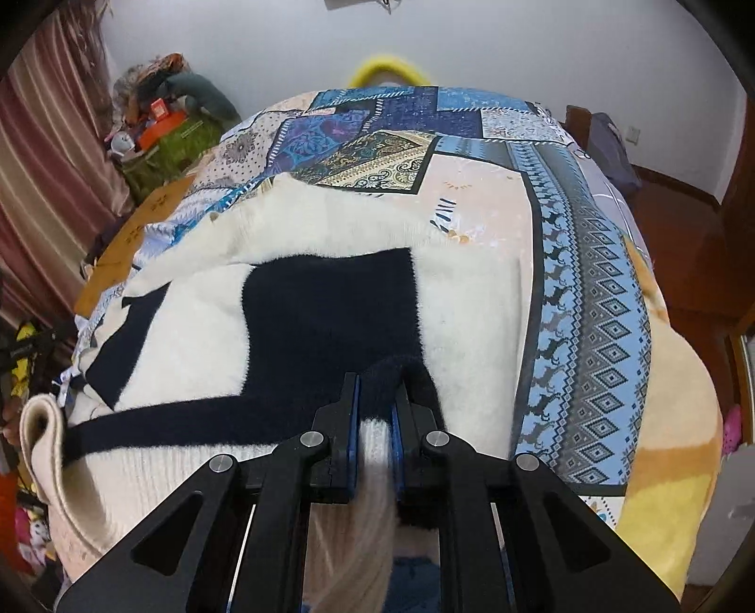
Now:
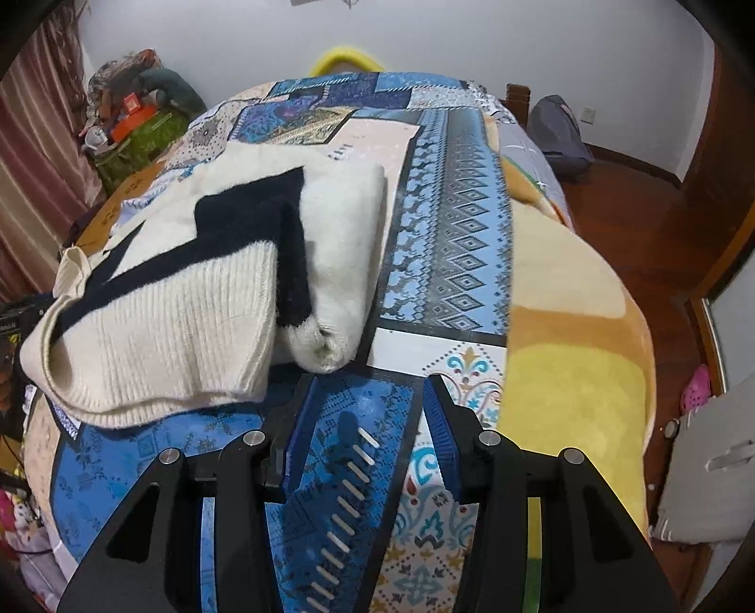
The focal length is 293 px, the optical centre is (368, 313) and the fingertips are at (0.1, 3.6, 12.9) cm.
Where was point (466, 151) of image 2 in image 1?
[595, 230]
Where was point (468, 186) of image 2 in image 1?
[609, 293]
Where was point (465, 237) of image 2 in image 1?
[606, 369]
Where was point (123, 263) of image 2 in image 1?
[143, 363]
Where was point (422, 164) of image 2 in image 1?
[555, 251]
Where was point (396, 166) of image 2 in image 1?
[526, 252]
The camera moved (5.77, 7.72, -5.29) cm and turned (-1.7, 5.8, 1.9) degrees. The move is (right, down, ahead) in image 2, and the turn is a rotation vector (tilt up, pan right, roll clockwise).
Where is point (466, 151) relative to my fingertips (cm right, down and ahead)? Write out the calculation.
Match in image 1: (595, 230)
Lens distortion: too large to triangulate
Estimated depth ≈ 22.8 cm
Right of the camera ≈ 9.0 cm
Down from the camera ≈ -14.9 cm
Offset = (right, down, depth) - fingertips = (9.0, -14.9, 22.8) - (0.1, 3.6, 12.9) = (8.9, -18.5, 9.9) cm
If I closed now, would that point be between the fingertips? no
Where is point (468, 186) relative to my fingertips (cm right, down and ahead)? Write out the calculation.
Match in image 1: (609, 293)
Lens distortion: too large to triangulate
Estimated depth ≈ 20.5 cm
Right of the camera ≈ 7.8 cm
Down from the camera ≈ -10.0 cm
Offset = (right, down, depth) - fingertips = (7.8, -10.0, 20.5) - (0.1, 3.6, 12.9) = (7.7, -13.6, 7.6) cm
If I closed now, would that point be between the fingertips? no
